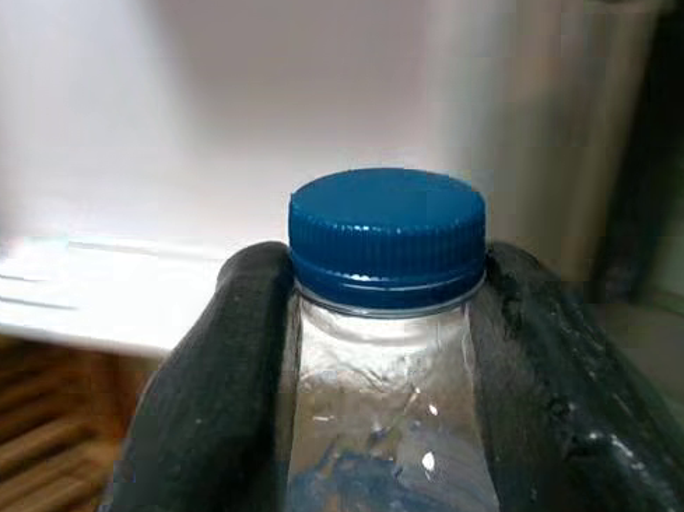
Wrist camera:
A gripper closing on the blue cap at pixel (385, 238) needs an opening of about 27 millimetres.
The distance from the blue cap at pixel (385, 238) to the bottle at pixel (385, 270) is 4 millimetres.
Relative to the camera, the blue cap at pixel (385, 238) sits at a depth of 73 millimetres.
